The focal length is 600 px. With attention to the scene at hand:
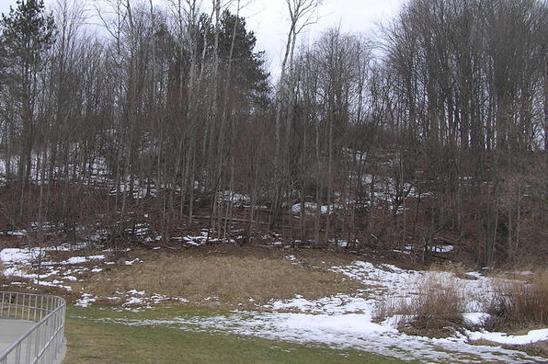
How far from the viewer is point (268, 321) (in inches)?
860

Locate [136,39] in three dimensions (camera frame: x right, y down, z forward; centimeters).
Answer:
(-1045, -1080, 4504)

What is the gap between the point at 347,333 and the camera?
63.3ft

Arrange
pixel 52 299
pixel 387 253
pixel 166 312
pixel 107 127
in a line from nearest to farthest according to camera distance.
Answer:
pixel 52 299 < pixel 166 312 < pixel 387 253 < pixel 107 127

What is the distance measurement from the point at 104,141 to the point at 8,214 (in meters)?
9.54

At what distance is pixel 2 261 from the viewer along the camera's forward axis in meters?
31.6

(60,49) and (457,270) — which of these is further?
(60,49)

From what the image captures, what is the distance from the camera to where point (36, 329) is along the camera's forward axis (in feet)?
28.7

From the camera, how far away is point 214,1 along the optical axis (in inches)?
1760

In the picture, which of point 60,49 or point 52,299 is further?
point 60,49

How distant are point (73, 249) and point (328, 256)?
15.1 m

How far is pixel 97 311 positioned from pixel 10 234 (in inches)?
758

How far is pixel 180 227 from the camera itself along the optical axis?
125ft

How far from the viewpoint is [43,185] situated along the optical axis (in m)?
38.1

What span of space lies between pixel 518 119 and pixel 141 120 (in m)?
24.6

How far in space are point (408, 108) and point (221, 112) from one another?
15.4 m

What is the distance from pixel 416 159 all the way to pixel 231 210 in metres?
13.7

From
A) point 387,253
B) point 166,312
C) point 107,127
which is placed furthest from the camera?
point 107,127

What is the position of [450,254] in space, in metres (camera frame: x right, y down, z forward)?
(11.27, 4.60, 39.36)

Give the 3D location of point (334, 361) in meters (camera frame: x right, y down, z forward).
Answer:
(1.42, 4.25, 14.50)

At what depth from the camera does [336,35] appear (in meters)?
45.5

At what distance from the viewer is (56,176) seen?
42.6 meters

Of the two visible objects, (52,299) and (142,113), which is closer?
(52,299)
